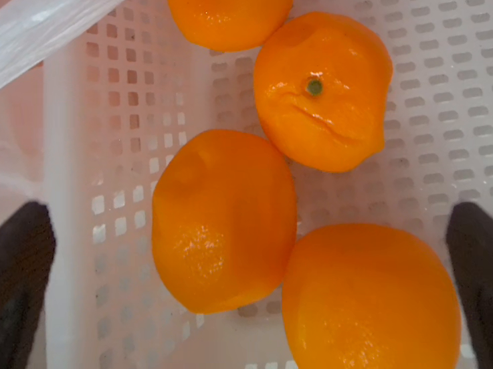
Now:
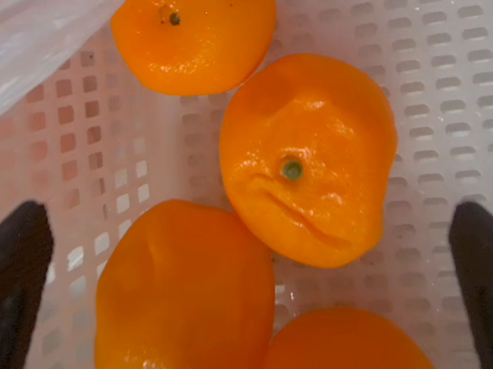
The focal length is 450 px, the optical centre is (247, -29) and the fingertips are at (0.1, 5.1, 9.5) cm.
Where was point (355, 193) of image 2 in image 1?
[363, 101]
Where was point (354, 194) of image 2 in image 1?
[363, 102]
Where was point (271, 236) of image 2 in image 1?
[297, 146]
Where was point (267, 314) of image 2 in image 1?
[291, 223]
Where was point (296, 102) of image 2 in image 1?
[316, 36]
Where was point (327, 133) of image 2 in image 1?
[341, 57]
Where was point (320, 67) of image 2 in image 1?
[333, 17]
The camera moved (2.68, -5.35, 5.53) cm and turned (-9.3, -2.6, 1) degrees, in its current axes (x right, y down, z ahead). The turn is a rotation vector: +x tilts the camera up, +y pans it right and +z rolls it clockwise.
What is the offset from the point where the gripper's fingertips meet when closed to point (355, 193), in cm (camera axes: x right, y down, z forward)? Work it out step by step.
Same point in image 1: (363, 101)
Lens distortion: small
Without the rotation = (363, 101) rotated by (9.3, 2.6, -1) degrees = (383, 24)
Disparity in y = 24 − 193 = -169 px
Pixels from centre = 24 − (-29) = 53 px
Depth = (focal length × move down − pixels from centre × move ahead) / disparity = (450 × (-5.35) − 53 × 5.53) / (-169) = (-2407.5 − 293.09) / (-169) = -2700.59 / (-169) = 16.0 cm
Right of the camera ≈ 3.9 cm
Down from the camera ≈ 7.4 cm
Offset = (right, down, depth) − fingertips = (3.9, 7.4, 16.0) − (0.1, 5.1, 9.5) = (3.8, 2.3, 6.5) cm
Between the fingers? no
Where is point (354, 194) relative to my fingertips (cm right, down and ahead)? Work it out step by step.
Same point in image 1: (363, 102)
Lens distortion: small
Without the rotation = (363, 102) rotated by (9.3, 2.6, -1) degrees = (382, 25)
Disparity in y = 25 − 194 = -169 px
Pixels from centre = 25 − (-29) = 54 px
Depth = (focal length × move down − pixels from centre × move ahead) / disparity = (450 × (-5.35) − 54 × 5.53) / (-169) = (-2407.5 − 298.62) / (-169) = -2706.12 / (-169) = 16.0 cm
Right of the camera ≈ 3.8 cm
Down from the camera ≈ 7.4 cm
Offset = (right, down, depth) − fingertips = (3.8, 7.4, 16.0) − (0.1, 5.1, 9.5) = (3.7, 2.3, 6.5) cm
Between the fingers? no
